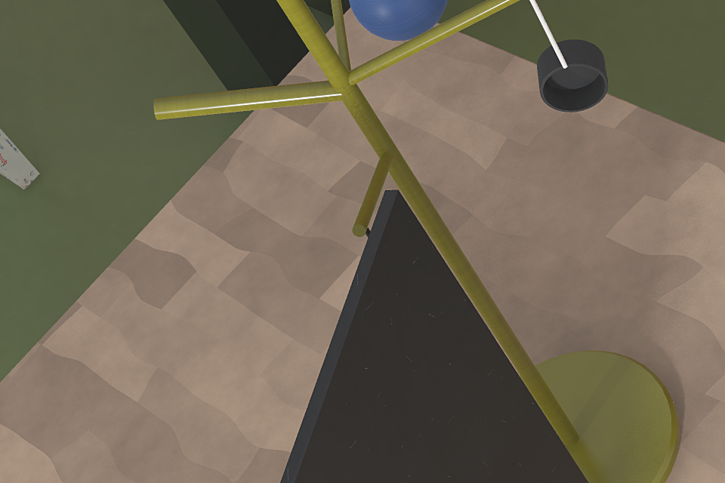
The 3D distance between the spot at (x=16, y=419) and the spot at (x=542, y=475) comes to 2 ft.
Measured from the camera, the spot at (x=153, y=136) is 10 ft away.
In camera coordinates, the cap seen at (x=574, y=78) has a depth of 3 ft.
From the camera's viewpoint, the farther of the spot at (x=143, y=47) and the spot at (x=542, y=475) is the spot at (x=143, y=47).
